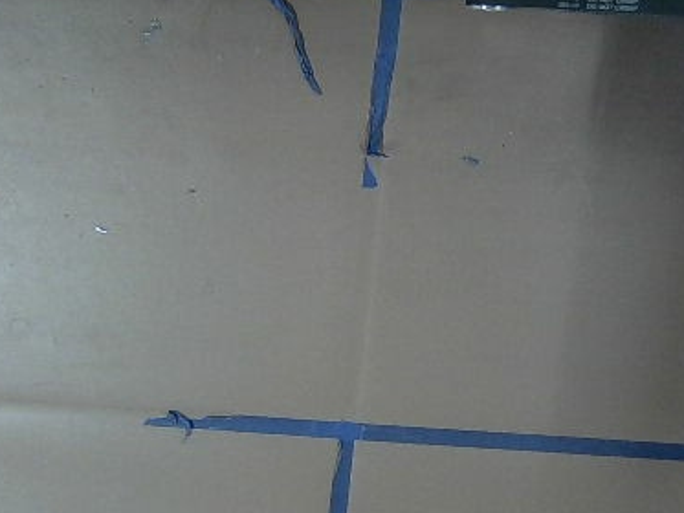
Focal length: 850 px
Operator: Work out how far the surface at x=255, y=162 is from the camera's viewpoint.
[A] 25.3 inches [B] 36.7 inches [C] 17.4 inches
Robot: [C]
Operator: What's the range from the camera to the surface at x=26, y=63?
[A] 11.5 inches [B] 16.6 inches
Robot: [B]
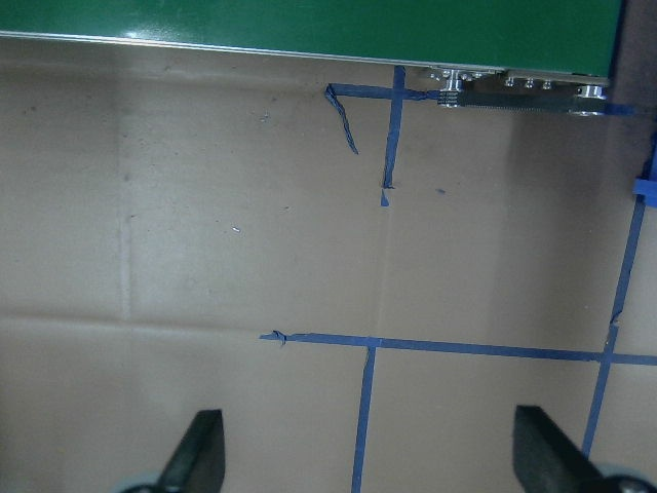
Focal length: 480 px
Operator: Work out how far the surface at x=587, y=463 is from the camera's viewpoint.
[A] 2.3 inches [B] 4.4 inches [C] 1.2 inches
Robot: [B]
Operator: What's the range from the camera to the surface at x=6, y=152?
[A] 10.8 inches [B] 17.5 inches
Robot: [B]
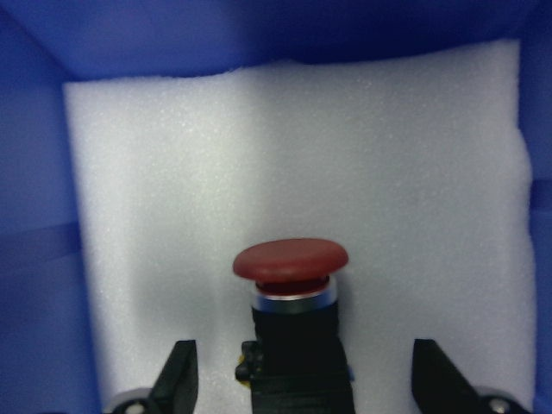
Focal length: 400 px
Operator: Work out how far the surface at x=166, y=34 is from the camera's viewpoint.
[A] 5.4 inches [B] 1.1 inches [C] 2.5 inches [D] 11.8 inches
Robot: [A]
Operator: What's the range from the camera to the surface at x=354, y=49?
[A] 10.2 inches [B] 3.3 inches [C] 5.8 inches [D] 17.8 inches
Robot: [C]
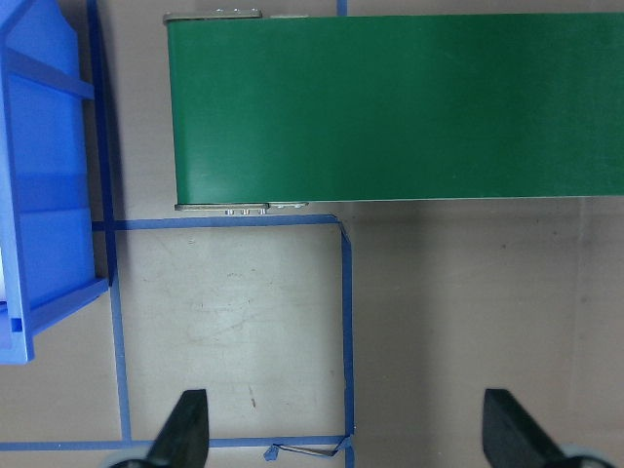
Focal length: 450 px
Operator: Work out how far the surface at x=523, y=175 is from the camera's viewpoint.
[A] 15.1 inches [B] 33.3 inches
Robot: [A]
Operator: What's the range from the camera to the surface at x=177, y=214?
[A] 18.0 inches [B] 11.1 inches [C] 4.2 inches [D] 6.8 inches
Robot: [A]
